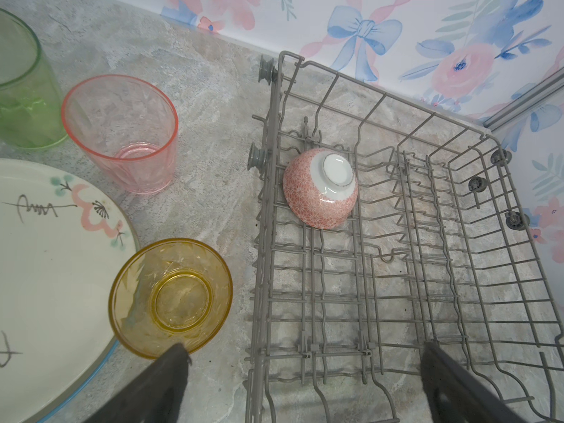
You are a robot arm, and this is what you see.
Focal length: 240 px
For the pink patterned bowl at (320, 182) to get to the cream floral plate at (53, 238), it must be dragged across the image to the left.
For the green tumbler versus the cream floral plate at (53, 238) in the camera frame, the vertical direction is up.
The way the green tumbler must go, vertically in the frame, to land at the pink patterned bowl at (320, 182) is down.
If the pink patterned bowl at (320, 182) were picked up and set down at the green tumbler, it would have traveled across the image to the left.
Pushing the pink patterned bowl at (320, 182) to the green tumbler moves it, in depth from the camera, closer
